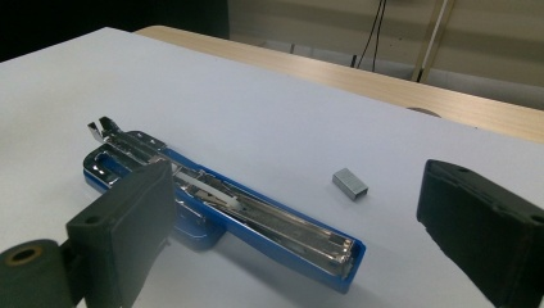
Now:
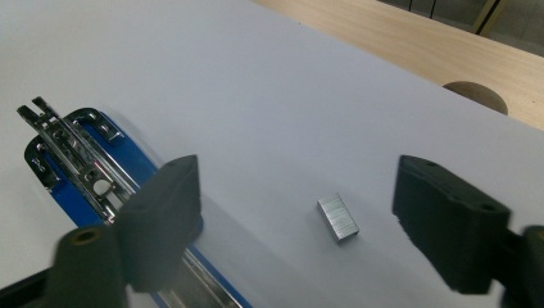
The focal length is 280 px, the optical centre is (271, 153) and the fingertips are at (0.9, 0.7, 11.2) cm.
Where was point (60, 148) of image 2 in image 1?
[124, 151]
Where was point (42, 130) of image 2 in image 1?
[106, 141]
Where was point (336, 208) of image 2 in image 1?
[348, 177]
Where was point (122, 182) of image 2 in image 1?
[185, 166]
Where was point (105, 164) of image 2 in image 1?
[168, 157]
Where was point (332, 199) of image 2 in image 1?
[344, 172]
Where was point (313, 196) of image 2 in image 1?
[328, 174]
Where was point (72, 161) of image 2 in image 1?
[136, 158]
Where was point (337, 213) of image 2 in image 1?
[350, 179]
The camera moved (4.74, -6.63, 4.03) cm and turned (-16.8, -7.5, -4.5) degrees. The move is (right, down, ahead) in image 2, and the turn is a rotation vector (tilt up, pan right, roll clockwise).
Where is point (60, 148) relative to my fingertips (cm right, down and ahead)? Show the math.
In image 1: (124, 151)
Lens distortion: small
Without the rotation = (124, 151) rotated by (16.8, 7.5, 4.5) degrees = (166, 59)
Shift in x = 166 - 60 = 106 px
Pixels from centre = 166 - 271 = -105 px
Depth = (focal length * move right - pixels from centre * move ahead) / shift = (280 * 4.74 - (-105) * 4.03) / 106 = (1327.2 - (-423.15)) / 106 = 1750.35 / 106 = 16.5 cm
Right of the camera: about -12.6 cm
Down from the camera: about -0.3 cm
Offset = (right, down, depth) - fingertips = (-12.6, -0.3, 16.5) - (0.9, 0.7, 11.2) = (-13.5, -1.0, 5.3) cm
Between the fingers? no
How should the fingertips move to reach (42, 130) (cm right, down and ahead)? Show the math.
In image 1: (106, 141)
Lens distortion: small
Without the rotation = (106, 141) rotated by (16.8, 7.5, 4.5) degrees = (148, 47)
Shift in x = 148 - 42 = 106 px
Pixels from centre = 148 - 271 = -123 px
Depth = (focal length * move right - pixels from centre * move ahead) / shift = (280 * 4.74 - (-123) * 4.03) / 106 = (1327.2 - (-495.69)) / 106 = 1822.89 / 106 = 17.2 cm
Right of the camera: about -14.2 cm
Down from the camera: about -1.5 cm
Offset = (right, down, depth) - fingertips = (-14.2, -1.5, 17.2) - (0.9, 0.7, 11.2) = (-15.1, -2.2, 6.0) cm
Between the fingers? no
